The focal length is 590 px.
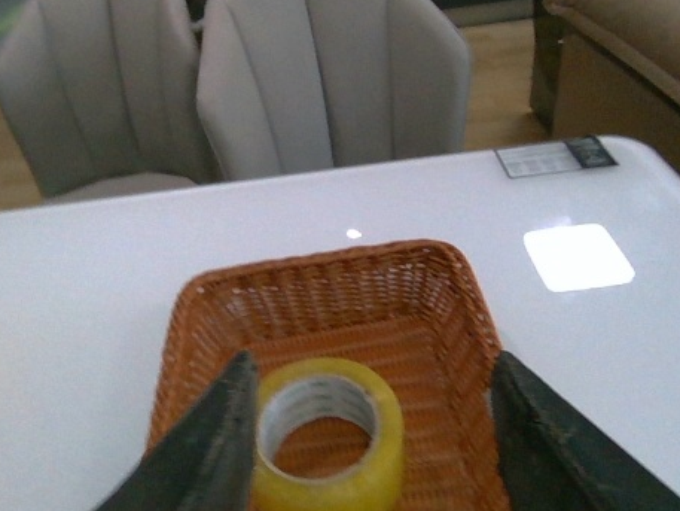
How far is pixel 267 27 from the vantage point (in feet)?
3.236

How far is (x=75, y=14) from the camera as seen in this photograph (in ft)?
4.092

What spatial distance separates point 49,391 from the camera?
1.726ft

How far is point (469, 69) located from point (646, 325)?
0.574 meters

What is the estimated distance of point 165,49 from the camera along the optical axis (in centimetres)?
120.7

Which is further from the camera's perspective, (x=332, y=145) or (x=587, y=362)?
(x=332, y=145)

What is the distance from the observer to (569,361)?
1.615 feet

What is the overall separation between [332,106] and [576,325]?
65.8cm

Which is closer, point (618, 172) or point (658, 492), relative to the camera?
point (658, 492)

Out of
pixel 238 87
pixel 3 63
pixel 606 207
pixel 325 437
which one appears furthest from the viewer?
pixel 3 63

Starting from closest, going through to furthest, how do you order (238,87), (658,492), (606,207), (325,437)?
(658,492), (325,437), (606,207), (238,87)

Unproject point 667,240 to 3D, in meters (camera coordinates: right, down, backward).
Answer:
(0.335, -0.016, -0.613)

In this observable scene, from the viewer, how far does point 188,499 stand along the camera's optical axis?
6.6cm

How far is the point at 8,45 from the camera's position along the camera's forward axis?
3.978 ft

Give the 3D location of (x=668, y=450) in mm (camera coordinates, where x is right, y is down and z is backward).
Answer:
(234, 139, -430)

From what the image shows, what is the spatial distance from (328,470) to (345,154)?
0.750 metres

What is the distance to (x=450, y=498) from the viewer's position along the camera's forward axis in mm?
400

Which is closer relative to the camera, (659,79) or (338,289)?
(338,289)

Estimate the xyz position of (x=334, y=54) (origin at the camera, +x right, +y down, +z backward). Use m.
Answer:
(-0.010, -0.346, -1.007)

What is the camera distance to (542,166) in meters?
0.737

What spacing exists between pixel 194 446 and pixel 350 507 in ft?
1.033

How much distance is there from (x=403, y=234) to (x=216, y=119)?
0.463m

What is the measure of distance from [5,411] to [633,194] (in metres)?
0.682
